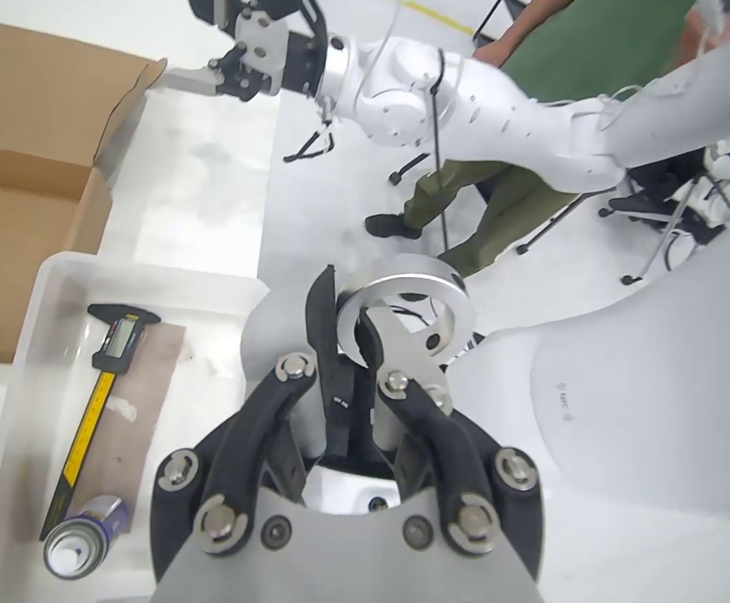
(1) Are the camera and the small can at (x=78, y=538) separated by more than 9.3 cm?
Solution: yes
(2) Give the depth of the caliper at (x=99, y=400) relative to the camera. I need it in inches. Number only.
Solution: 12.8
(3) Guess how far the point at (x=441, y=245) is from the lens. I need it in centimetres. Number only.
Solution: 160.8
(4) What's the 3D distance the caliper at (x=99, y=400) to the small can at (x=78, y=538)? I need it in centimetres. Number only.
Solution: 14.2
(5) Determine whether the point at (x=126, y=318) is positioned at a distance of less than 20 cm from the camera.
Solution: no
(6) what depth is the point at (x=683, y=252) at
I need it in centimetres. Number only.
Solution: 235.9
